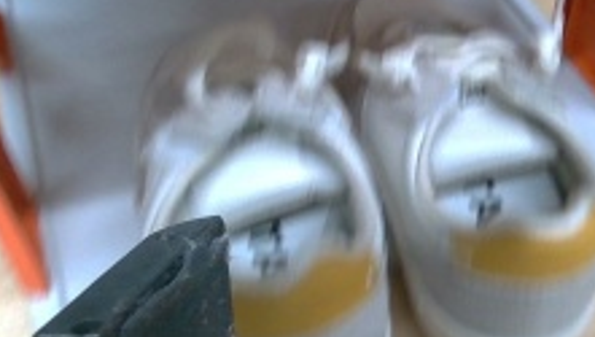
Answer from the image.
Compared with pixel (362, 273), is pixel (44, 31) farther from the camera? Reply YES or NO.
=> YES
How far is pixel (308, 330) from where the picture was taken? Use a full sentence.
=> By my estimate, pixel (308, 330) is 129 mm from the camera.
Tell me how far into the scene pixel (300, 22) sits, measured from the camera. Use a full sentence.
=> From the lens, pixel (300, 22) is about 285 mm away.
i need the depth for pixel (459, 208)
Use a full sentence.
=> In camera coordinates, pixel (459, 208) has a depth of 160 mm.
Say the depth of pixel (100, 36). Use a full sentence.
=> Looking through the camera, pixel (100, 36) is about 284 mm away.
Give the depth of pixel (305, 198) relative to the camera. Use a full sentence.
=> From the lens, pixel (305, 198) is about 159 mm away.
